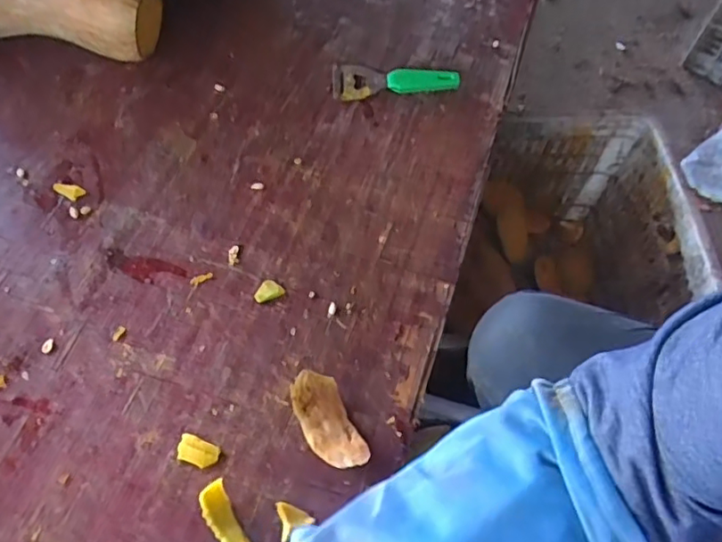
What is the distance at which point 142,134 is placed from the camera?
2.048 feet

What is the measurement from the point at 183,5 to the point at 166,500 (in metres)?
0.549

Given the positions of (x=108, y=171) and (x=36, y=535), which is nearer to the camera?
(x=36, y=535)

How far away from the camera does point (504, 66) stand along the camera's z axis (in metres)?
0.725

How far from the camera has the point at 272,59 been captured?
0.691m

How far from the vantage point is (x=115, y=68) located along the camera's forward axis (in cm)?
66.3

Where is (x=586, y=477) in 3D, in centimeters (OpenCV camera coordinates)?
(11.5, 10.6, 29.9)

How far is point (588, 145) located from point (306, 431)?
23.74 inches

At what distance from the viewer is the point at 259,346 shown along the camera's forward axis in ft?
1.718

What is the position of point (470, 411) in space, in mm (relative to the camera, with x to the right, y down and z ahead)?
(104, 134, 557)

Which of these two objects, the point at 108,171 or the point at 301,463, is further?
the point at 108,171

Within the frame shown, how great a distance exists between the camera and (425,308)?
555 mm

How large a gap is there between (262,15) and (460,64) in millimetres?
252

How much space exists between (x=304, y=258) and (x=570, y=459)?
332 millimetres

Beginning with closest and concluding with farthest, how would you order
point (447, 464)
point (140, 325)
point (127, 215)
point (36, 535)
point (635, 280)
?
point (447, 464), point (36, 535), point (140, 325), point (127, 215), point (635, 280)

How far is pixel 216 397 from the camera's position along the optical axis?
499 millimetres

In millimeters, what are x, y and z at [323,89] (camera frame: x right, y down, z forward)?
(-44, -212, 683)

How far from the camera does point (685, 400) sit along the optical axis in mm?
271

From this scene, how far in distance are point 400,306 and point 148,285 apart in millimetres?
236

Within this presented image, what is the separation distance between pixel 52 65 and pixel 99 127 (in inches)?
4.20

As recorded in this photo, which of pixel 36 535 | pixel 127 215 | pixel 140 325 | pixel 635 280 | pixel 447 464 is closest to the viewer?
pixel 447 464

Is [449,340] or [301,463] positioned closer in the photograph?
[301,463]

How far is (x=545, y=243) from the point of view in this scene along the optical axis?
2.914ft
